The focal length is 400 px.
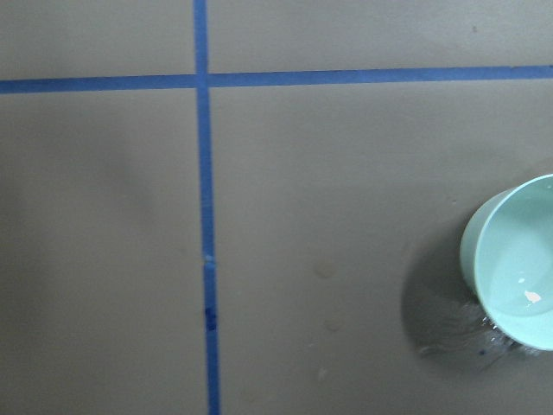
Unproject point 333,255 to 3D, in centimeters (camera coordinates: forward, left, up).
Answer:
(30.8, -4.3, -3.5)

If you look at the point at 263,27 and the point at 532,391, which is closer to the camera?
the point at 263,27

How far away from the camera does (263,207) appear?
11.97 inches

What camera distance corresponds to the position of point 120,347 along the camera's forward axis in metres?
0.308

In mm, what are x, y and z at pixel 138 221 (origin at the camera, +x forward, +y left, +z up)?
(302, 104, -9)

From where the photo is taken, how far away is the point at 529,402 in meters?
0.320

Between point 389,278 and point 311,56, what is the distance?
0.178 m

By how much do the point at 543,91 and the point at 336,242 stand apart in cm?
19.5

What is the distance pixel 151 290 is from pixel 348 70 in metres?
0.222

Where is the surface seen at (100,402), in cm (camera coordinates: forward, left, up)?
(31.0, 13.6, -14.9)

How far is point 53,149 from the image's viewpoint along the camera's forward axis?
0.973ft

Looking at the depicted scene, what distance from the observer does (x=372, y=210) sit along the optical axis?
30.7cm

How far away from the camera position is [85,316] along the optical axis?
1.002 feet

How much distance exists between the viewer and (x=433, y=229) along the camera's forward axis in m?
0.309

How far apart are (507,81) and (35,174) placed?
36.0cm

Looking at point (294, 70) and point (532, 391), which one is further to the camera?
point (532, 391)

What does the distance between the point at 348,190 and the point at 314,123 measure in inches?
2.25

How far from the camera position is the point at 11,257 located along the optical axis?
301 mm

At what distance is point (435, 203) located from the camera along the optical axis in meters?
0.307

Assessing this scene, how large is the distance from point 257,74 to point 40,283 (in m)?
0.226
